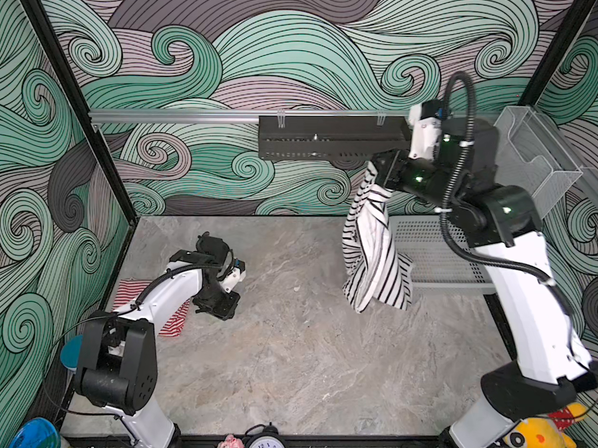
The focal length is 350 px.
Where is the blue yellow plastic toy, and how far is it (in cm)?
(36, 443), 68.9 cm
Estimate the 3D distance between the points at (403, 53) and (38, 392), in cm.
118.4
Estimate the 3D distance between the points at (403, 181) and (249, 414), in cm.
62.9
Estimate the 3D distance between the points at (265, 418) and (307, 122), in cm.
77.0
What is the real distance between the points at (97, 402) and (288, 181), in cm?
84.8
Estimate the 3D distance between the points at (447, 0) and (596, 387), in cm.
80.5
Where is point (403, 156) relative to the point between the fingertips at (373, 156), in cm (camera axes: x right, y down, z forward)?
2.0, 2.6, -10.1
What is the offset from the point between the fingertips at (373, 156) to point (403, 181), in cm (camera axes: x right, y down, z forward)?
2.4, 6.3, -9.4
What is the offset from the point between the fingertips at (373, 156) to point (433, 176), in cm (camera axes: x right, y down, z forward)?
5.2, 6.4, -13.7
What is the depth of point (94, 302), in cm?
104.4
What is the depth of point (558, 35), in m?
0.81
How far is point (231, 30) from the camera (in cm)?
82.0
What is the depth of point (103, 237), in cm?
109.3
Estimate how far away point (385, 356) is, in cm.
91.9
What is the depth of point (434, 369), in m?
0.89
